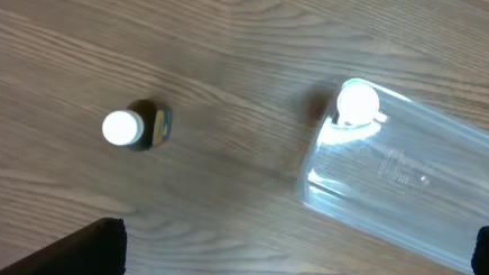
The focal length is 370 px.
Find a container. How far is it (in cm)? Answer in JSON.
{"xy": [413, 175], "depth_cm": 45.1}
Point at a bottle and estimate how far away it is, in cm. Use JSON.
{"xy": [136, 126], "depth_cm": 31.2}
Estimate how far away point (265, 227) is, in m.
0.433
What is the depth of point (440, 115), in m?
0.455
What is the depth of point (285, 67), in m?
0.436
